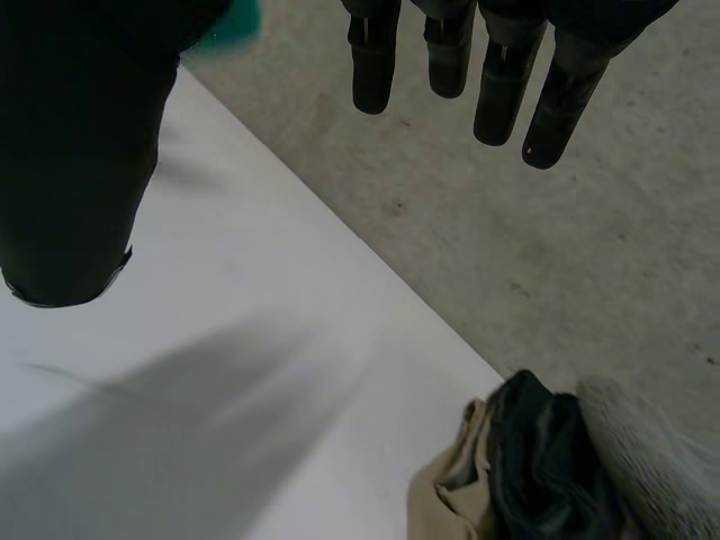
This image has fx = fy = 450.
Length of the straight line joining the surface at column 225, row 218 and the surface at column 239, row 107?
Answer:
378 mm
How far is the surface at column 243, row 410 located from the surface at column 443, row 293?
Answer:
452 mm
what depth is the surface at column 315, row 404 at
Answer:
293 mm
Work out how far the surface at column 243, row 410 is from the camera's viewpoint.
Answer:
246 mm
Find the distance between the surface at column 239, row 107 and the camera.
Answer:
709 mm
